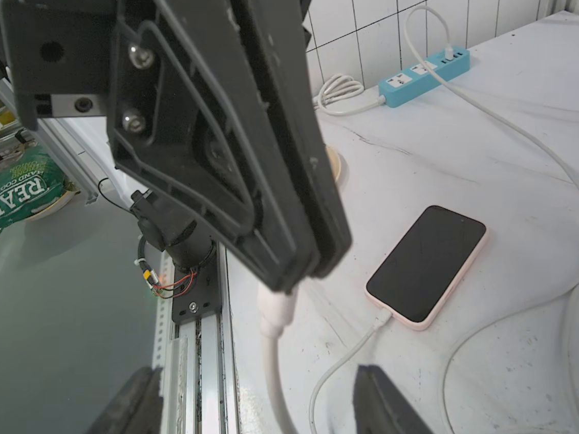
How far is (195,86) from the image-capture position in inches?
3.01

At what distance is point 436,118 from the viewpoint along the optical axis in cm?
59.7

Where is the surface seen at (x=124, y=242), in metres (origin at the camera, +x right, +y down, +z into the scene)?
(-0.306, 0.043, 0.615)

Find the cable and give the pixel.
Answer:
(275, 390)

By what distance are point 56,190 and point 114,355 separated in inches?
17.45

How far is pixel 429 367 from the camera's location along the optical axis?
1.187 feet

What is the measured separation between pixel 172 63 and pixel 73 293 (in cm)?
61.4

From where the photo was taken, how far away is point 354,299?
1.405 ft

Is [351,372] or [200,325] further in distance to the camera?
[200,325]

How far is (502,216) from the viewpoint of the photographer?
1.465ft

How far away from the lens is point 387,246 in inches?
18.26

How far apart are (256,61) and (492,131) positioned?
1.844ft

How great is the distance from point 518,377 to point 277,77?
0.368 metres

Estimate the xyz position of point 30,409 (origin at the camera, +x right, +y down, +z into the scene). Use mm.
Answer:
(-346, 238, 451)

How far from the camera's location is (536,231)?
1.388 feet

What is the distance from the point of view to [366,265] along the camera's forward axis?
0.454 meters

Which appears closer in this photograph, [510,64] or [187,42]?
[187,42]
